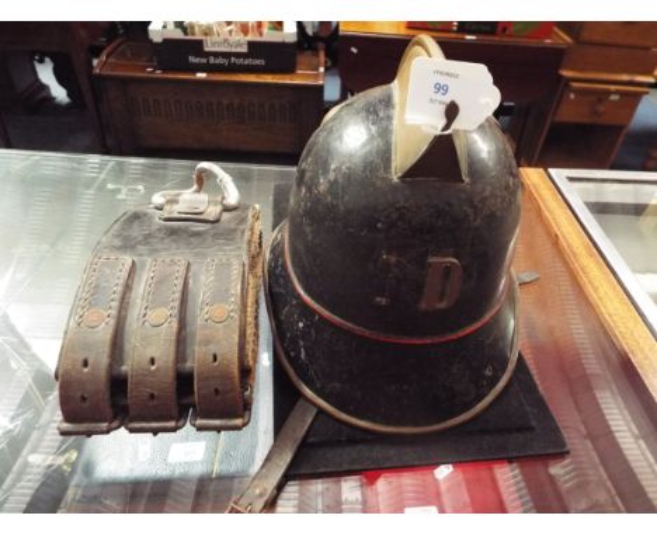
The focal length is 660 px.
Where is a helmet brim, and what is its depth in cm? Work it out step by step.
Location: (386, 365)
Edge pixels: (274, 337), (501, 390)
Apparent span = √((501 − 274)² + (390 − 337)²) = 233 px
Real span ≈ 23.6 cm
Distance from the camera = focal length × real span ÷ apparent span = 660 × 23.6 ÷ 233 = 66.8 cm
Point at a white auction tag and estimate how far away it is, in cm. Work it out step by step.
Location: (447, 90)
Edge pixels: (409, 93), (500, 96)
Apparent span = √((500 − 409)² + (96 − 93)²) = 91 px
Real span ≈ 7.4 cm
Distance from the camera = focal length × real span ÷ apparent span = 660 × 7.4 ÷ 91 = 53.7 cm
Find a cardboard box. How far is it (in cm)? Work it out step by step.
Location: (225, 47)
Edge pixels: (153, 44), (295, 48)
Apparent span = √((295 − 153)² + (48 − 44)²) = 142 px
Real span ≈ 28.5 cm
Distance from the camera = focal length × real span ÷ apparent span = 660 × 28.5 ÷ 142 = 132.5 cm
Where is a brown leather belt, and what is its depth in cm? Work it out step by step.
Location: (166, 323)
Edge pixels: (104, 432), (233, 197)
Apparent span = √((233 − 104)² + (432 − 197)²) = 268 px
Real span ≈ 25.7 cm
Distance from the camera = focal length × real span ÷ apparent span = 660 × 25.7 ÷ 268 = 63.3 cm
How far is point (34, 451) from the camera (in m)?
0.708
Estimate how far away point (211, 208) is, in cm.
77.0
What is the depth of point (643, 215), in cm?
99.0
